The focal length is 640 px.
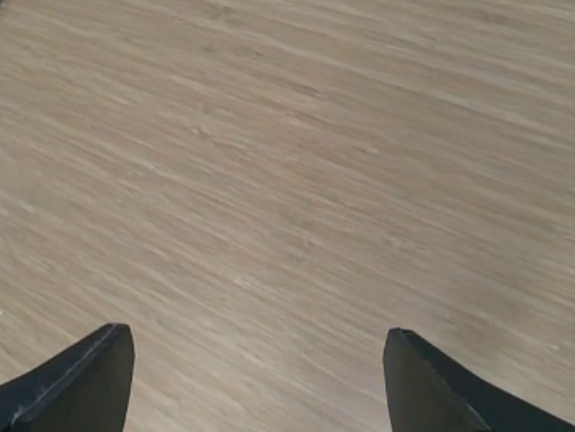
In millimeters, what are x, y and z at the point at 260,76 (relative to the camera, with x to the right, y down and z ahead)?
(-18, -92, 434)

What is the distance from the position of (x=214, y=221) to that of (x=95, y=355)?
312mm

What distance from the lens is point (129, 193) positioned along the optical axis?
458 mm

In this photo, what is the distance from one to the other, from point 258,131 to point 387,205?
0.333 feet

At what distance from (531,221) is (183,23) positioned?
27.4 cm

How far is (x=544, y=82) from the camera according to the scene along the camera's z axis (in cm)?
36.5

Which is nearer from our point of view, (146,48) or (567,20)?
(567,20)

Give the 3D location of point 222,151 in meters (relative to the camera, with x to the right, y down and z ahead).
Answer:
(-0.044, -0.043, 0.435)

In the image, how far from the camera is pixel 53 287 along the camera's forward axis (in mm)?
471

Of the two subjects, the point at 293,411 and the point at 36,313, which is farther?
the point at 36,313

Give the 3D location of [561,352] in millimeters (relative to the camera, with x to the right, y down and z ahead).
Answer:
(145, 72, 337)

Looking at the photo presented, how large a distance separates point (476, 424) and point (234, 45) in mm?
391

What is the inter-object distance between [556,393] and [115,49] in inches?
14.90

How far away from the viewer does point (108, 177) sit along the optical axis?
46.8cm

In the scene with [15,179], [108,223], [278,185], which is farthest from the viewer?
[15,179]

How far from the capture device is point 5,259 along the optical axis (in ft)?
1.619

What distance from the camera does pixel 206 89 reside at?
1.471ft

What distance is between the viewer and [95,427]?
4.58 inches

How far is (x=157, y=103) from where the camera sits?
462 millimetres

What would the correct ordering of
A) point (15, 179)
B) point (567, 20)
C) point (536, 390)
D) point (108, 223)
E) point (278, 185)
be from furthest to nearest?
point (15, 179), point (108, 223), point (278, 185), point (567, 20), point (536, 390)

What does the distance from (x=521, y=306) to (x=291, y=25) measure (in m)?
0.230

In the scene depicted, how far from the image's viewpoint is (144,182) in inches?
17.91

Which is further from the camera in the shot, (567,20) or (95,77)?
(95,77)
